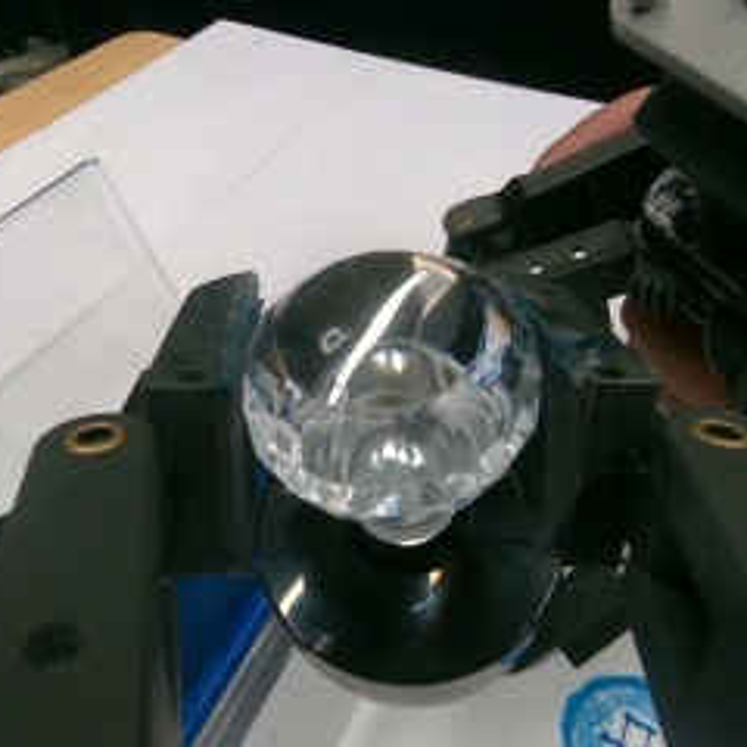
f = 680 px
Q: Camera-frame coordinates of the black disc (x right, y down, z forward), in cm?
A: (1.0, 3.4, 9.6)
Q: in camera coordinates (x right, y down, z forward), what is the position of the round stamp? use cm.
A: (8.2, 10.0, 19.6)
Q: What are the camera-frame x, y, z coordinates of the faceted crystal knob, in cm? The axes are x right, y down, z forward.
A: (0.6, 0.1, 8.6)
